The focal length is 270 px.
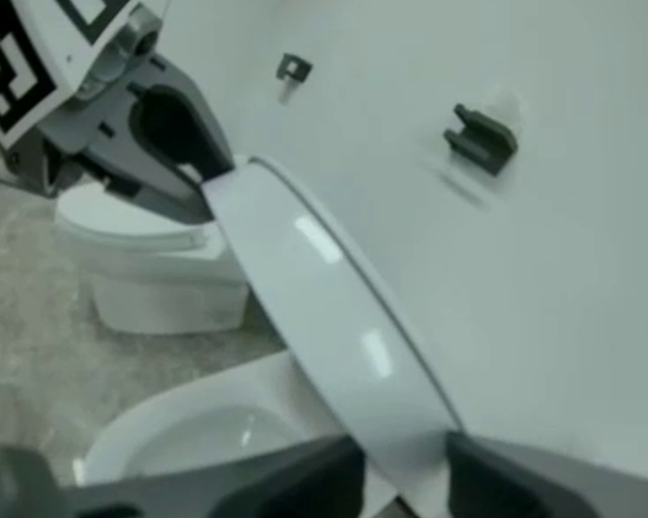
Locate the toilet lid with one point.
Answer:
(325,314)

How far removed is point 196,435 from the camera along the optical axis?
1.218 feet

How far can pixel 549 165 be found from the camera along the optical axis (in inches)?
19.15

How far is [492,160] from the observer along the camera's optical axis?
1.951 ft

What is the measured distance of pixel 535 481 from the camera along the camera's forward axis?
40 millimetres

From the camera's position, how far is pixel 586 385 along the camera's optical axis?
362mm

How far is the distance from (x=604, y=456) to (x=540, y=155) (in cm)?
76.9

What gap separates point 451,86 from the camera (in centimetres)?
70.7

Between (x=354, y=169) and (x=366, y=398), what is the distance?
3.189 feet

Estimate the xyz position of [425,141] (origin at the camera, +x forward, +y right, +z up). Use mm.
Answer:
(765, 291, 373)

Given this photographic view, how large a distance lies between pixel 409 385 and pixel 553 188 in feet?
2.172

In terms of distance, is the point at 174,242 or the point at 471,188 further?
the point at 174,242

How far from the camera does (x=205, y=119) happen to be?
20.3 cm

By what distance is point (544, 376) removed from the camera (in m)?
0.442

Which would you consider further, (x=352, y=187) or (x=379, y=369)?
(x=352, y=187)

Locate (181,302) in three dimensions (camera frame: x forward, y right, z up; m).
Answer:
(1.010, -0.545, -0.149)

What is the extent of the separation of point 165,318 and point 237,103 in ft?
5.754
